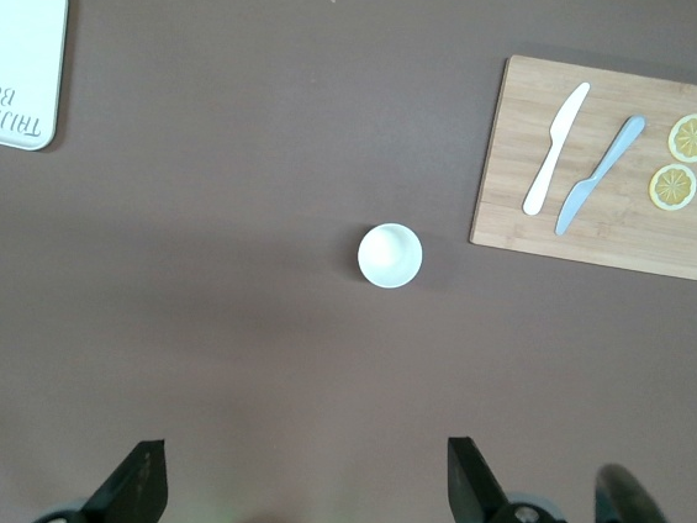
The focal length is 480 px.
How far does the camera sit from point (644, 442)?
0.691m

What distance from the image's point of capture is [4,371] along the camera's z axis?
675 millimetres

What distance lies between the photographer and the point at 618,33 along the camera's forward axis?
60.5 cm

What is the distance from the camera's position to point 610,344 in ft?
2.192

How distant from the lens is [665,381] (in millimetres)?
676

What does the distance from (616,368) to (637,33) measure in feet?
1.446

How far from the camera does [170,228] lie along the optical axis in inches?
25.30

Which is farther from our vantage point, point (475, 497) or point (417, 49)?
point (417, 49)

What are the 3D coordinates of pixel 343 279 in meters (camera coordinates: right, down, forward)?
(-0.007, 0.025, 0.655)

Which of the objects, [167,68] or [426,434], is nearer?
[167,68]

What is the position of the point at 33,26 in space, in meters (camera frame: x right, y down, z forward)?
(-0.398, -0.297, 0.596)

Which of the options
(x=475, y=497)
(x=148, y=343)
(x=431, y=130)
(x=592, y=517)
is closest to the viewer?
(x=475, y=497)

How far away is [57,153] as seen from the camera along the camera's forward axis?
626mm

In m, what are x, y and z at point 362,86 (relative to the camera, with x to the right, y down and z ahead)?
(0.017, -0.223, 0.615)

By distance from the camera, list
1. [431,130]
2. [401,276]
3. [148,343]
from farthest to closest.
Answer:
[148,343]
[431,130]
[401,276]

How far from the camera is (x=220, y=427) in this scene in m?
0.688

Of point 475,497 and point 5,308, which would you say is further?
point 5,308

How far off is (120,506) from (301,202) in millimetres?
541

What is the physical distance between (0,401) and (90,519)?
74.5 centimetres

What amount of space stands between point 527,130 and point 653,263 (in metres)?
0.248

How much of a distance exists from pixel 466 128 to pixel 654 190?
0.255 meters

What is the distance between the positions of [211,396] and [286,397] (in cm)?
10.9

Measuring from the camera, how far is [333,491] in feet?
2.311
